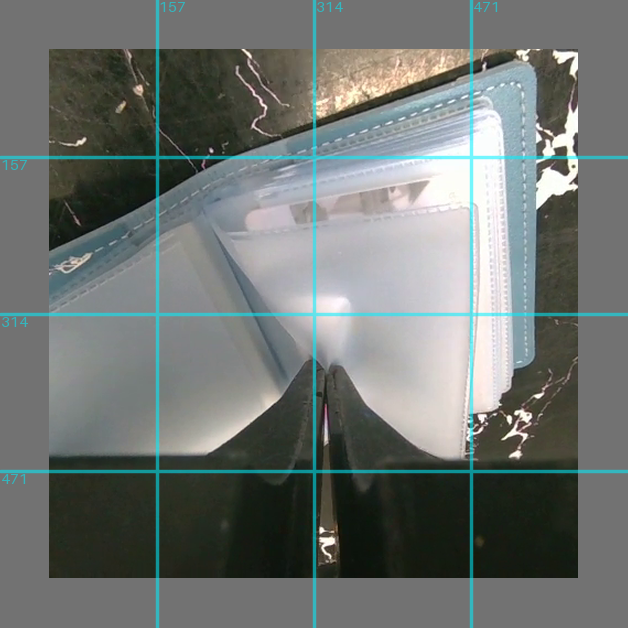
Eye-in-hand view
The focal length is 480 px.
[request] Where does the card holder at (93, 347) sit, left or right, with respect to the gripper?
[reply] left
